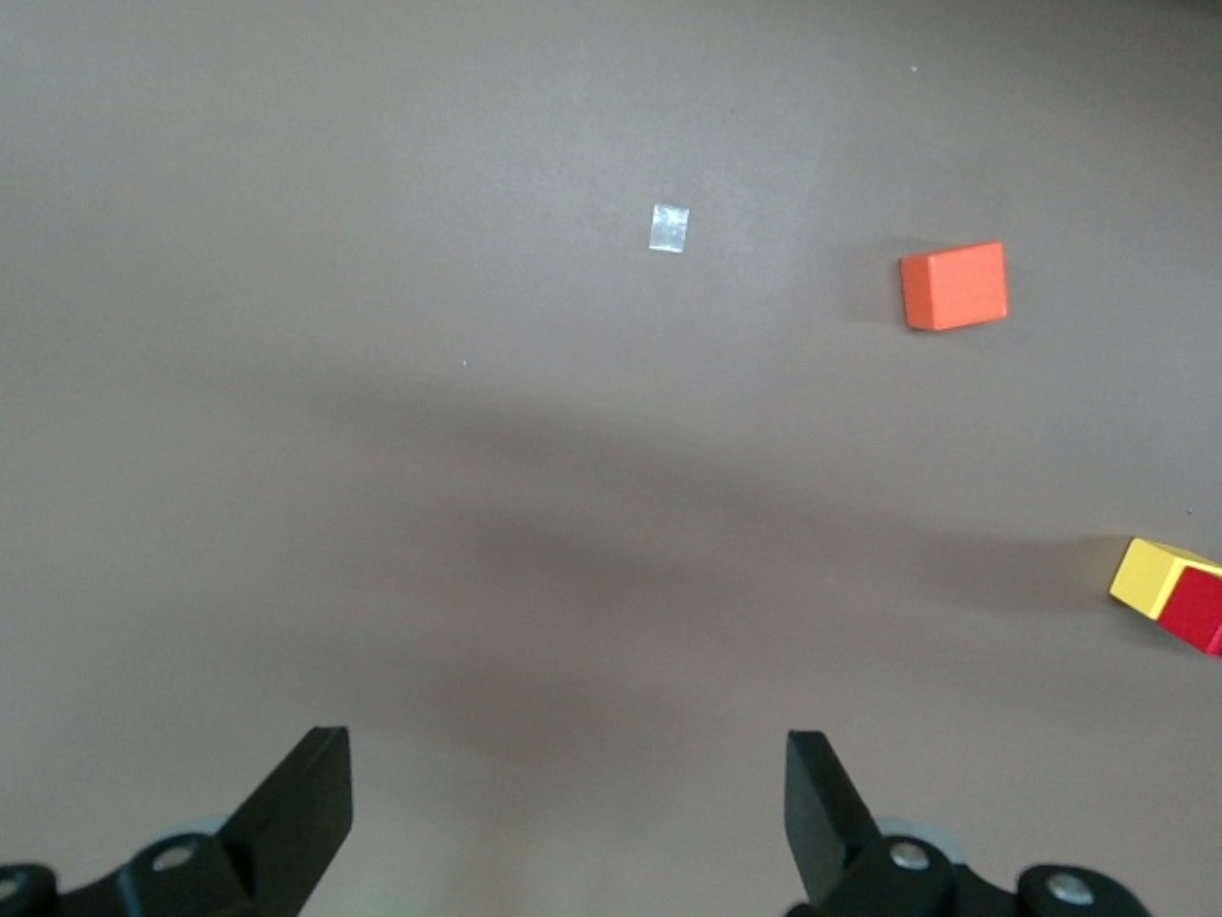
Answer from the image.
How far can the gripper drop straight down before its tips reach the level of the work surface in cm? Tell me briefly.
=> To bring its tips level with the work surface, the hand must descend 39.3 cm.
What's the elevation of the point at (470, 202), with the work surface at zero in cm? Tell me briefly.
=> Measured up from the work surface, the point at (470, 202) is at 0.0 cm.
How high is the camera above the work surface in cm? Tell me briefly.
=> The camera is 53.9 cm above the work surface.
